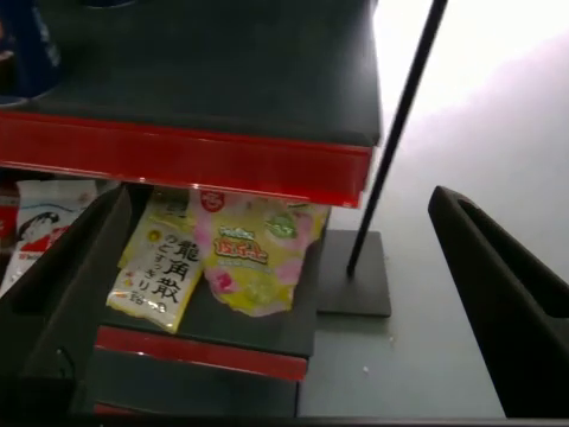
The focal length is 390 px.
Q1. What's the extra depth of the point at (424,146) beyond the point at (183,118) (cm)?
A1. 119.1 cm

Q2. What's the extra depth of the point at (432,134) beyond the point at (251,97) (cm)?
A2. 120.9 cm

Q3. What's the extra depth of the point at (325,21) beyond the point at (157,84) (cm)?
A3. 6.2 cm

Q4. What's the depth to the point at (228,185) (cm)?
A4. 24.9 cm

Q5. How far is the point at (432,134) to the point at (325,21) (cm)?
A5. 125.1 cm

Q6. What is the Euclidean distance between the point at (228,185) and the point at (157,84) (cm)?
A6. 8.9 cm

